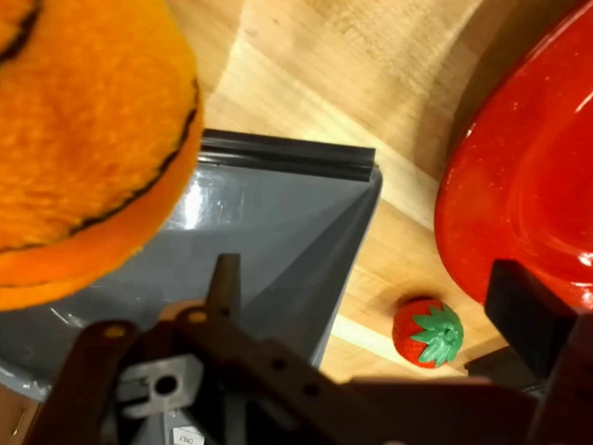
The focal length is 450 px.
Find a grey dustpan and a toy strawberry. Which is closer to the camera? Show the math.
Grey dustpan: at (283, 216), depth ≈ 24.3 cm
Toy strawberry: at (428, 337), depth ≈ 28.0 cm
Compare the depths: 24.3 < 28.0
Closer to the camera: grey dustpan
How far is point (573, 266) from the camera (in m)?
0.245
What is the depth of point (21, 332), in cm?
29.5
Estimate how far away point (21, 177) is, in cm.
10.8
